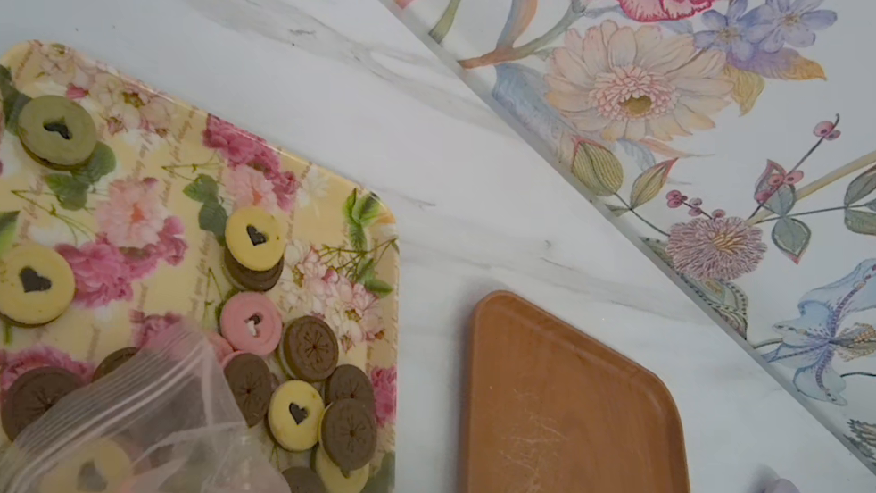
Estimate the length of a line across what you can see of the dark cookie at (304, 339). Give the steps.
True size ≈ 3.0 cm
Edge pixels: (294, 319), (324, 378)
Size in pixels = √((324 - 294)² + (378 - 319)²) = 66 px
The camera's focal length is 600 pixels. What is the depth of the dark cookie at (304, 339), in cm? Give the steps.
Depth = focal length · true size / size in pixels = 600 · 3.0 / 66 = 27.3 cm
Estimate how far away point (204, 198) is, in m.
0.296
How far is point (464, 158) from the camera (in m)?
0.433
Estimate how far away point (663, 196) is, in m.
0.545
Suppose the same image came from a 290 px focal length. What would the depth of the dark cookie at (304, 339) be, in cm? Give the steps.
Depth = focal length · true size / size in pixels = 290 · 3.0 / 66 = 13.2 cm
